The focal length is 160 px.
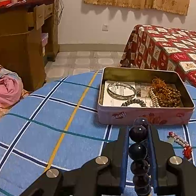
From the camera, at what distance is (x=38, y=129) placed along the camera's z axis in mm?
293

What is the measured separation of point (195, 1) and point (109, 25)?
1368 millimetres

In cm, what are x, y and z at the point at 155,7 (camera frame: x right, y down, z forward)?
(68.2, -117.5, 174.1)

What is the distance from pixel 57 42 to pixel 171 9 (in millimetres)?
1636

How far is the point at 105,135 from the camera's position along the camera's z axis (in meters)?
0.293

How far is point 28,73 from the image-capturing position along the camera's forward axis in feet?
3.762

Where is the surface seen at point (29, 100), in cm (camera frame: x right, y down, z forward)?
(-16.5, 0.7, 35.8)

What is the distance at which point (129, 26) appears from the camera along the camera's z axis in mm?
2060

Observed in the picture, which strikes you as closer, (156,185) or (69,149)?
(156,185)

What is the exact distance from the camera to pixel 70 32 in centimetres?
209.3

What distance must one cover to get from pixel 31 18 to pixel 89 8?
120.1 centimetres

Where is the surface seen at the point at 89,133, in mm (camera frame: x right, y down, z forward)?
(-17, 65, 296)

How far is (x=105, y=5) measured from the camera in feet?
6.168

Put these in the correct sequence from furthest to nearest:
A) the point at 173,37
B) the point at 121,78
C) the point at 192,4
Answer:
the point at 192,4 → the point at 173,37 → the point at 121,78

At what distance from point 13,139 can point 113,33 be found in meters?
2.131

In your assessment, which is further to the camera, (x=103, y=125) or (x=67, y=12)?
(x=67, y=12)

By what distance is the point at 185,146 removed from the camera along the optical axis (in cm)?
25.7

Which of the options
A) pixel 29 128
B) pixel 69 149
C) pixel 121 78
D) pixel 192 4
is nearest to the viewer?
pixel 69 149

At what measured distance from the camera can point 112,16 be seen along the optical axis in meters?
1.974

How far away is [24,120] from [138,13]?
214.8 centimetres

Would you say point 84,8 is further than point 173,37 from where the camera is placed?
Yes

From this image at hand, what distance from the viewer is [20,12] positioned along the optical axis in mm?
877

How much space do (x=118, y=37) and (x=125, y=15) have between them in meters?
0.338
